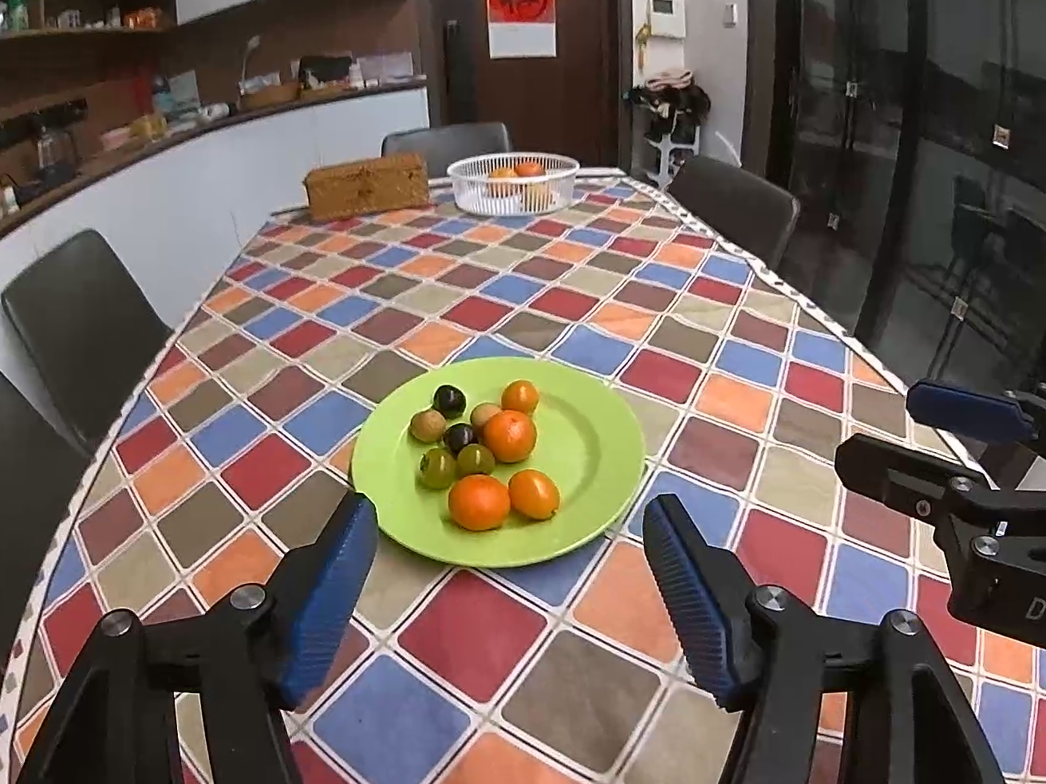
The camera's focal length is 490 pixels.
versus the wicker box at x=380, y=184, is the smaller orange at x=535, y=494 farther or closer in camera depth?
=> Closer
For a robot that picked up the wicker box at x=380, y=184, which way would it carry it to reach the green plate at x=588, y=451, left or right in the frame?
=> Right
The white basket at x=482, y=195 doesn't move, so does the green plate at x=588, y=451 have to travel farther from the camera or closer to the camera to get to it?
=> Farther
